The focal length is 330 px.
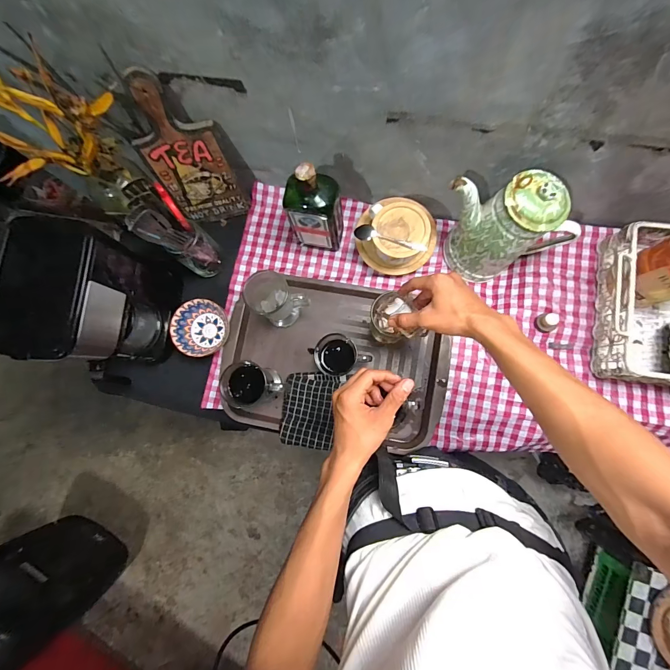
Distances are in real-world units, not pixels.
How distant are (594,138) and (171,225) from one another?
0.61 meters

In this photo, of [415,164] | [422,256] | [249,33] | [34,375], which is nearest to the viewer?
[249,33]

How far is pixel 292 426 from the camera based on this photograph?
61.3 cm

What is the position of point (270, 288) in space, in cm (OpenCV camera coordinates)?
(-11.8, -8.5, 60.0)

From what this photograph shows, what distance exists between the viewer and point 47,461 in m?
1.26

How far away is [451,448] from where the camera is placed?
62.2cm

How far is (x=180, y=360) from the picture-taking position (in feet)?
2.16

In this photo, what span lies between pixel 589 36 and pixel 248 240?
1.893 ft

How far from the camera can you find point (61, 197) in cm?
163.3

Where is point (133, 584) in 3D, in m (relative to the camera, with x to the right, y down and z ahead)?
(-0.723, 0.894, 1.166)

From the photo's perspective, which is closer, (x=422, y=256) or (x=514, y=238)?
(x=514, y=238)

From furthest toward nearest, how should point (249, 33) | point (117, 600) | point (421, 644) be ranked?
point (117, 600) > point (249, 33) > point (421, 644)

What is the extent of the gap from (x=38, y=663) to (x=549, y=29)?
1641 mm

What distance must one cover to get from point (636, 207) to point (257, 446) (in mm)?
1270

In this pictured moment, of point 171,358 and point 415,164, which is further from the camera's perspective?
point 171,358

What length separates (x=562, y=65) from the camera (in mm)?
360

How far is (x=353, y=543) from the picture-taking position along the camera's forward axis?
418 mm

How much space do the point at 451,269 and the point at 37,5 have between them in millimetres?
696

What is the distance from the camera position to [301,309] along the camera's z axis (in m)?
0.68

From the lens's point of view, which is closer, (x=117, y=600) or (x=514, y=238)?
(x=514, y=238)

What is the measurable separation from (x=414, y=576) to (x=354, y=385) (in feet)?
0.67

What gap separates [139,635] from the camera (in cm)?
112.7

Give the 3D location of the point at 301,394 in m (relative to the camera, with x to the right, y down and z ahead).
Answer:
(-0.064, 0.112, 0.624)
